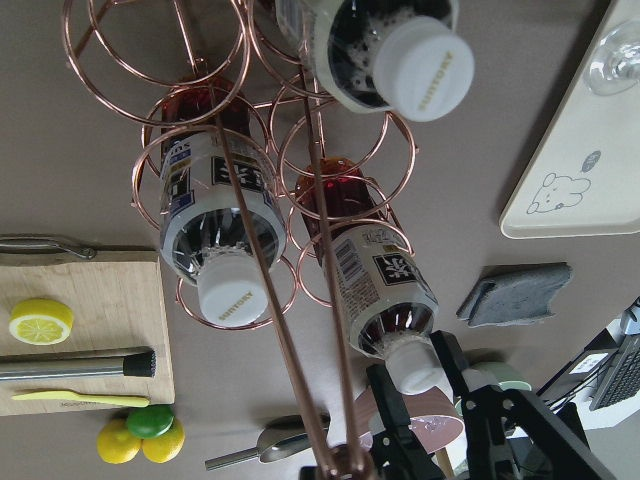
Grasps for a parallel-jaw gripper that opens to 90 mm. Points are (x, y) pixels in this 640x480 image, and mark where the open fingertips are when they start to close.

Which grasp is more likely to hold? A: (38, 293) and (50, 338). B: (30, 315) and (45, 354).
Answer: A

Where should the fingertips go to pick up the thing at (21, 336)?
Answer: [[0, 311], [82, 323]]

